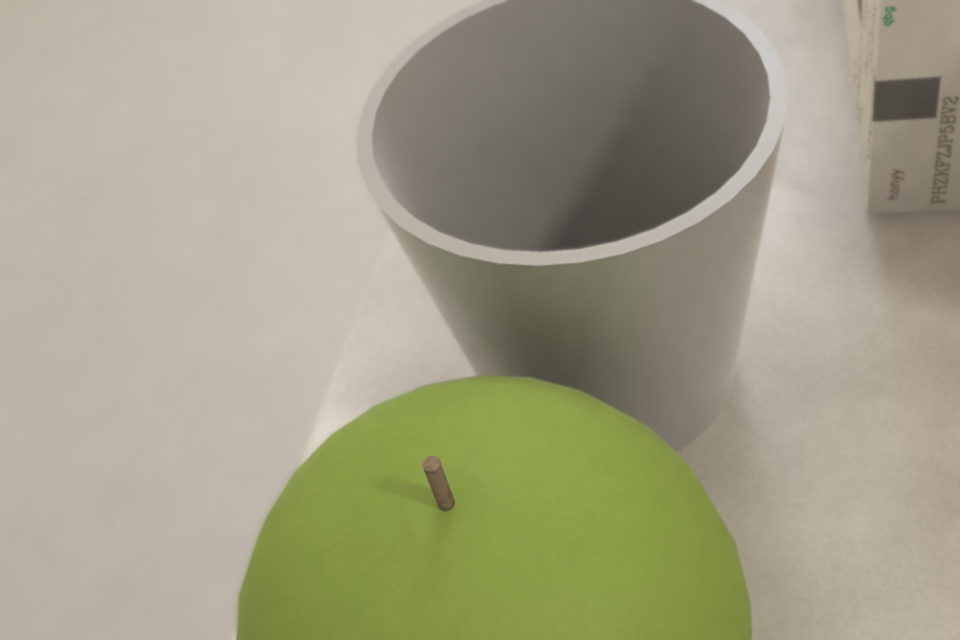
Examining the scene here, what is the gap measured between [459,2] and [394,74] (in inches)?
62.41

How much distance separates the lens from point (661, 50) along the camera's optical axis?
252 millimetres

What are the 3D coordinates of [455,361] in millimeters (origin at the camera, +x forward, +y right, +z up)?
(294, -6, -10)

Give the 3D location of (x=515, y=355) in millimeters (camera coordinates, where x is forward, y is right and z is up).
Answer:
(232, 7, -7)

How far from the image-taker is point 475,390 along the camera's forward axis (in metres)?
0.198

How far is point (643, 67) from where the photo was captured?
0.257 m

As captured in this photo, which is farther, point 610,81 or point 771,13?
point 771,13

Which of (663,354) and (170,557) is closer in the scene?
(663,354)

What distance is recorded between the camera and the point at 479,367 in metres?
0.250

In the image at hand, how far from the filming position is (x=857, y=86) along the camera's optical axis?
31.3 centimetres

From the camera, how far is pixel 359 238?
150.3 cm

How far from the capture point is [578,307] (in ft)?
0.697

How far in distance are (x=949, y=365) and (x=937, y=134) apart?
5.2 centimetres

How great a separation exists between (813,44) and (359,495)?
21.7 cm

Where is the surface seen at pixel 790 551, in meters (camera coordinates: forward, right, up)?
(0.247, 0.061, -0.045)

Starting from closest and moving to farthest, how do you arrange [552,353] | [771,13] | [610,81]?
[552,353] → [610,81] → [771,13]

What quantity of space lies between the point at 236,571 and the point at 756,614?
105.1cm

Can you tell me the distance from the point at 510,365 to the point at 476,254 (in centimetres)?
3.6

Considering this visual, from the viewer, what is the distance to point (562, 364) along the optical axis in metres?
0.230

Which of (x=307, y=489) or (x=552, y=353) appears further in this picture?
(x=552, y=353)

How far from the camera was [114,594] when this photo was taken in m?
1.241

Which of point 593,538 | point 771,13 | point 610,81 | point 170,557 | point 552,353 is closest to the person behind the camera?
point 593,538
